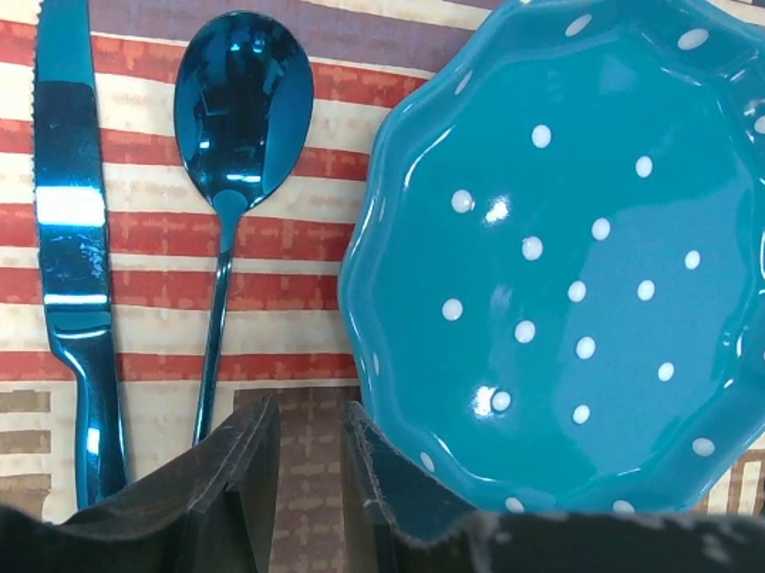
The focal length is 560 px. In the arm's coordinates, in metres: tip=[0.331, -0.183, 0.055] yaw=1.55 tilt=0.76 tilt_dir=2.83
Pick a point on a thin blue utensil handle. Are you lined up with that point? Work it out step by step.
Thin blue utensil handle: at (223, 266)
Going straight down, the gripper lands at: (278, 372)
Gap right in the image: about -0.018 m
Gap up in the image: about 0.036 m
Image right, in the arm's axes = (cos(yaw), sin(yaw)) = (cos(1.55), sin(1.55)) = (0.021, 1.000)
Image up, in the arm's axes = (-sin(yaw), cos(yaw)) = (-1.000, 0.021)
Move = gap right * image right + gap up * image up = -0.018 * (0.021, 1.000) + 0.036 * (-1.000, 0.021) = (-0.036, -0.017) m
New position = tip + move = (0.331, -0.183) + (-0.036, -0.017) = (0.295, -0.200) m
Length of the move = sqrt((-0.036)^2 + (-0.017)^2) = 0.040 m
Lined up (within 0.02 m)? 0.040 >= 0.02, so no
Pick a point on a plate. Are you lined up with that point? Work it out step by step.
Plate: at (555, 306)
Going straight down, the gripper lands at: (278, 372)
Gap right in the image: about 0.104 m
Gap up in the image: about 0.021 m
Image right, in the arm's axes = (cos(yaw), sin(yaw)) = (cos(1.55), sin(1.55)) = (0.021, 1.000)
Image up, in the arm's axes = (-sin(yaw), cos(yaw)) = (-1.000, 0.021)
Move = gap right * image right + gap up * image up = 0.104 * (0.021, 1.000) + 0.021 * (-1.000, 0.021) = (-0.019, 0.104) m
New position = tip + move = (0.331, -0.183) + (-0.019, 0.104) = (0.312, -0.079) m
Length of the move = sqrt((-0.019)^2 + 0.104^2) = 0.106 m
Lined up (within 0.02 m)? 0.106 >= 0.02, so no
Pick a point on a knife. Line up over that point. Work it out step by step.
Knife: at (71, 223)
Going straight down, the gripper lands at: (278, 372)
Gap right in the image: about -0.062 m
Gap up in the image: about 0.049 m
Image right, in the arm's axes = (cos(yaw), sin(yaw)) = (cos(1.55), sin(1.55)) = (0.021, 1.000)
Image up, in the arm's axes = (-sin(yaw), cos(yaw)) = (-1.000, 0.021)
Move = gap right * image right + gap up * image up = -0.062 * (0.021, 1.000) + 0.049 * (-1.000, 0.021) = (-0.050, -0.061) m
New position = tip + move = (0.331, -0.183) + (-0.050, -0.061) = (0.281, -0.244) m
Length of the move = sqrt((-0.050)^2 + (-0.061)^2) = 0.079 m
Lined up to begin with (within 0.02 m)? 0.079 >= 0.02, so no
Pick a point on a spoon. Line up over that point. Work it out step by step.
Spoon: at (246, 81)
Going straight down, the gripper lands at: (278, 372)
Gap right in the image: about -0.012 m
Gap up in the image: about 0.087 m
Image right, in the arm's axes = (cos(yaw), sin(yaw)) = (cos(1.55), sin(1.55)) = (0.021, 1.000)
Image up, in the arm's axes = (-sin(yaw), cos(yaw)) = (-1.000, 0.021)
Move = gap right * image right + gap up * image up = -0.012 * (0.021, 1.000) + 0.087 * (-1.000, 0.021) = (-0.087, -0.010) m
New position = tip + move = (0.331, -0.183) + (-0.087, -0.010) = (0.244, -0.193) m
Length of the move = sqrt((-0.087)^2 + (-0.010)^2) = 0.088 m
Lined up to begin with (within 0.02 m)? 0.088 >= 0.02, so no
